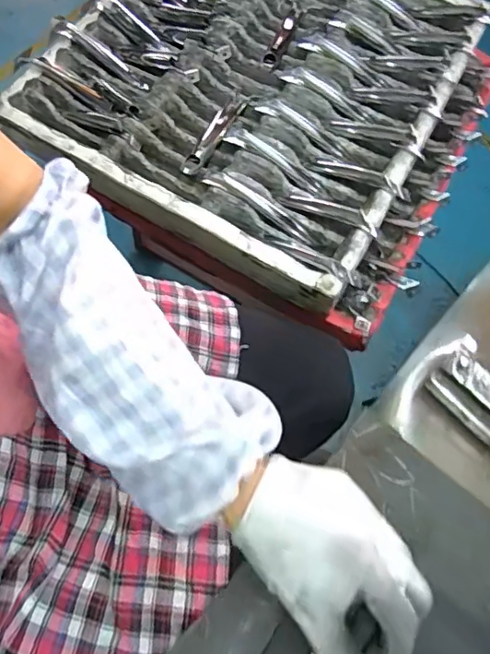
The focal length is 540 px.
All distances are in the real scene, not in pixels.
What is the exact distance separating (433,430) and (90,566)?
273 mm

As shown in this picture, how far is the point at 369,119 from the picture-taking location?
71.9cm

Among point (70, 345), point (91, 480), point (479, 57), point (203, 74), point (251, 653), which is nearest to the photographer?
point (70, 345)

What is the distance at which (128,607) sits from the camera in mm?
462

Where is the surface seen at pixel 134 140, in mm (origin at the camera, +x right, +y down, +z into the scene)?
(-150, -256, 689)

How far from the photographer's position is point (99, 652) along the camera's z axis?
0.44 meters

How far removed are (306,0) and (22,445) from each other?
76.1cm

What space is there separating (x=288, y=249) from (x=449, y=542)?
321 millimetres

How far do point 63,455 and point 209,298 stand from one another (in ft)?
0.71

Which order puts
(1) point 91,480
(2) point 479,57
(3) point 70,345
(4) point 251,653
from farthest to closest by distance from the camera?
(2) point 479,57
(1) point 91,480
(4) point 251,653
(3) point 70,345

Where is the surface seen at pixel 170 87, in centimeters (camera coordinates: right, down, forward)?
(-10.7, -34.8, 71.6)

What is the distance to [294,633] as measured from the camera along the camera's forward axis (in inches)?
16.46

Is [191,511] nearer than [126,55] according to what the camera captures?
Yes

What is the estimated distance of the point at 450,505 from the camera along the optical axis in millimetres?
439

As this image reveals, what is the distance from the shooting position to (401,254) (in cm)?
75.1

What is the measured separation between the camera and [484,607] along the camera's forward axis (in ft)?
1.38

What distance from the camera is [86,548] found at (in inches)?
18.04

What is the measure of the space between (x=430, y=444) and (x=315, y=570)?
0.14 metres

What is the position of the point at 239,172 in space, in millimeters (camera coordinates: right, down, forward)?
(-7, -207, 682)

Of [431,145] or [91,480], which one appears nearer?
[91,480]

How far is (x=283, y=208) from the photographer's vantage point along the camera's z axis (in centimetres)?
67.6

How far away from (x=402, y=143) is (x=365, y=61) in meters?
0.18

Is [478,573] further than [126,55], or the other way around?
[126,55]
